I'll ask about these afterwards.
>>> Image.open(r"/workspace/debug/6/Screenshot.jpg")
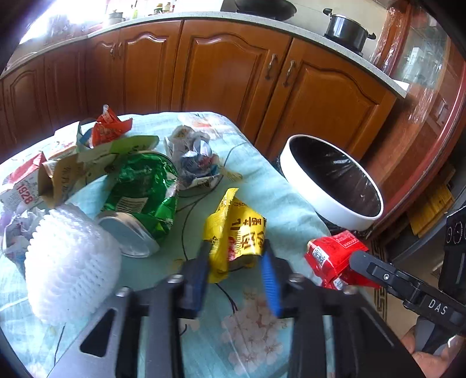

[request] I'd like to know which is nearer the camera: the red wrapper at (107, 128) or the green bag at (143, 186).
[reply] the green bag
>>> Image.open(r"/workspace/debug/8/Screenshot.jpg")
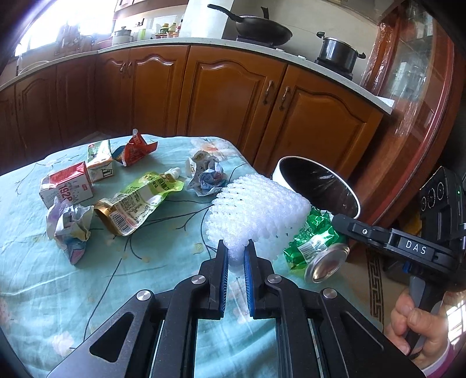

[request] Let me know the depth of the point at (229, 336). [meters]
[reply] ~0.130 metres
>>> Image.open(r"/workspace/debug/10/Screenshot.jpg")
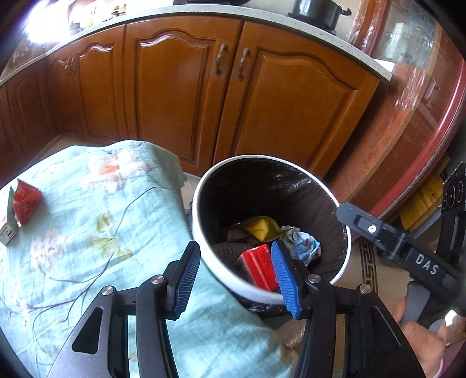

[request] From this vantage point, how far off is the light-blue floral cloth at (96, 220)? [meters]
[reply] ~0.151 metres
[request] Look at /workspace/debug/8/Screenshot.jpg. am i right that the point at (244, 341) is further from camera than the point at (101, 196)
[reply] no
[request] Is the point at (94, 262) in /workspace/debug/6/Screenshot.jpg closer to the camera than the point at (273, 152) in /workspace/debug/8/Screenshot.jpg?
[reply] yes
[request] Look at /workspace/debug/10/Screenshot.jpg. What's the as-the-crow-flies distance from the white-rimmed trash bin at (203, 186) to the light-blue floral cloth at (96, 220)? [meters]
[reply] ~0.130 metres
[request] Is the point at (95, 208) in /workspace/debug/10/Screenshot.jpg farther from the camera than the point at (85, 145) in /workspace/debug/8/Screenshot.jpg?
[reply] no
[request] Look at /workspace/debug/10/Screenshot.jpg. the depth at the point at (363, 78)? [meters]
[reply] ~0.343 metres
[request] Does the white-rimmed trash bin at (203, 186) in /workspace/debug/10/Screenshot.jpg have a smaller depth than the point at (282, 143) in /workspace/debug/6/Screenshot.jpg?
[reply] yes
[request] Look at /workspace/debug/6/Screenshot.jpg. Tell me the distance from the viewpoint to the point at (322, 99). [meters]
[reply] ~0.533 metres
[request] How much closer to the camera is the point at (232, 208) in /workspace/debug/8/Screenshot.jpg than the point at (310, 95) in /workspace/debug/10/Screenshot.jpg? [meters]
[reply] 0.331 metres
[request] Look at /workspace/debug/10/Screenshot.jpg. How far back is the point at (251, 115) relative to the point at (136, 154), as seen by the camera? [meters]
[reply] ~0.323 metres
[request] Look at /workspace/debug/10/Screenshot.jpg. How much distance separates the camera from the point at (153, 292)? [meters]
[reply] ~0.062 metres
